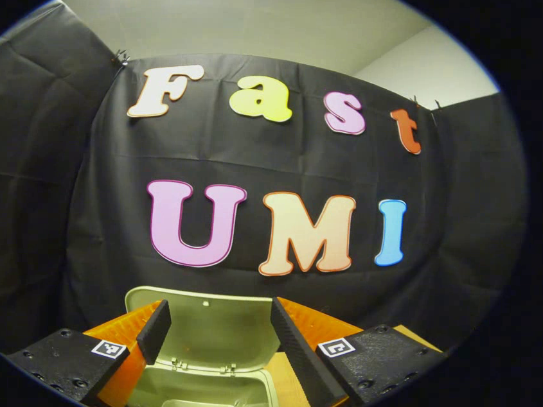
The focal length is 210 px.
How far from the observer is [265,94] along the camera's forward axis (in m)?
0.648

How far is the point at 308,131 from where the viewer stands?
66.7 centimetres

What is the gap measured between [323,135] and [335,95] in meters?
0.250

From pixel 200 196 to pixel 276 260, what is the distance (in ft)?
1.032

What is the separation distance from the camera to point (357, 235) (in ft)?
2.164

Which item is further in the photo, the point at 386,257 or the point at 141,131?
the point at 386,257

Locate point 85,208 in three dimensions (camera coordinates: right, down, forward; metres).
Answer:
(-0.614, 0.022, 0.470)

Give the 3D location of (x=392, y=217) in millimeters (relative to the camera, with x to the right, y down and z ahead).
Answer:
(472, 62, 680)

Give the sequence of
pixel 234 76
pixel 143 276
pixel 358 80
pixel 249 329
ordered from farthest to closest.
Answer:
pixel 358 80, pixel 234 76, pixel 143 276, pixel 249 329

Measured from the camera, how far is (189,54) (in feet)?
1.989

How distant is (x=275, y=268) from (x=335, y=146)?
1.654 ft

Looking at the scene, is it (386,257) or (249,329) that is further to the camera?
(386,257)

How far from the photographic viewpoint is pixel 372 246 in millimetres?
667

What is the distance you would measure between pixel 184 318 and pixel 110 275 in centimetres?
57.4

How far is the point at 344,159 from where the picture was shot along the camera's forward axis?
0.678 meters

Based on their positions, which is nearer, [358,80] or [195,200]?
[195,200]

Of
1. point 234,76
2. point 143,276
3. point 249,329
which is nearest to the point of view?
point 249,329

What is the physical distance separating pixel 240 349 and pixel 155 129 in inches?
27.40

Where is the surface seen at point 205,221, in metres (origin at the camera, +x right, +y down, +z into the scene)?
(-0.188, 0.061, 0.556)

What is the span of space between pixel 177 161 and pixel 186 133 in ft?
0.362

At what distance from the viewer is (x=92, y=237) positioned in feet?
1.564

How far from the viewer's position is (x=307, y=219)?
624mm

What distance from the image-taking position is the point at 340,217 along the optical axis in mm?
652
